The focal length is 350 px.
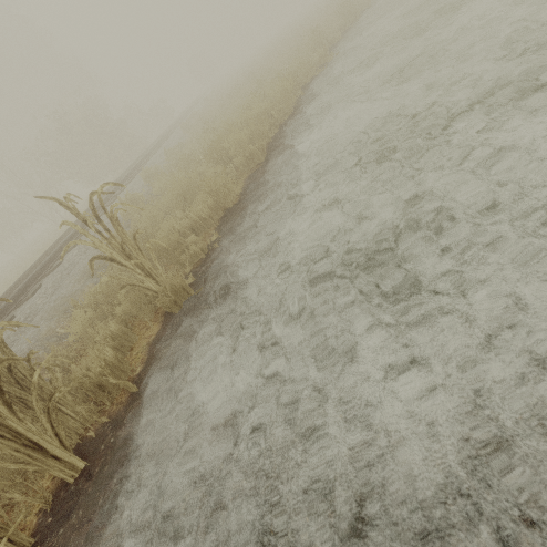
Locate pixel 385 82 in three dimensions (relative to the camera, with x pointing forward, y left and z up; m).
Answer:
(6.12, -1.90, 3.28)

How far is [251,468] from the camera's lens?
2.16 metres

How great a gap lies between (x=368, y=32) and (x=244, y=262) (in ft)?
31.7

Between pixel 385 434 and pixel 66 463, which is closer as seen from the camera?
pixel 385 434

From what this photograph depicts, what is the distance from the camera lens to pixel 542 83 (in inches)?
135

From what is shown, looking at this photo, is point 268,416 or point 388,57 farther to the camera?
point 388,57

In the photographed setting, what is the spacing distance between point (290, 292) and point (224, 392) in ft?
3.42

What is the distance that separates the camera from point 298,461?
6.71ft

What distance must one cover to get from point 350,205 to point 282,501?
9.15 ft

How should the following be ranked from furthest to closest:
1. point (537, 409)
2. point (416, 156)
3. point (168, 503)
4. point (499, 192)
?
point (416, 156)
point (499, 192)
point (168, 503)
point (537, 409)

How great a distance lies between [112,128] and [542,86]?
1078 inches

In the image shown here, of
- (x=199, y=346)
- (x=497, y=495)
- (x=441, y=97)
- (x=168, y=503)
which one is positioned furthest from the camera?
(x=441, y=97)

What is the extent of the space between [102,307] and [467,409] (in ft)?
13.6

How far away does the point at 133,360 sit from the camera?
3.83 metres

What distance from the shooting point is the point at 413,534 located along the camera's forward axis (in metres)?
1.55

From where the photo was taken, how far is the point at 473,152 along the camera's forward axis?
129 inches

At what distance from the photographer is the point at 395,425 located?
6.27 feet

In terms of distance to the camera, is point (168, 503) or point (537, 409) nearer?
point (537, 409)

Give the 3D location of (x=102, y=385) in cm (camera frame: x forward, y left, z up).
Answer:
(338, 167, -109)

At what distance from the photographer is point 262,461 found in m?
2.16

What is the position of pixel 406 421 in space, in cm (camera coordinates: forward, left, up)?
(190, -68, -76)

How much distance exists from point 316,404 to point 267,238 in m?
2.39

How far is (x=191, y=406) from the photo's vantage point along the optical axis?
2855mm
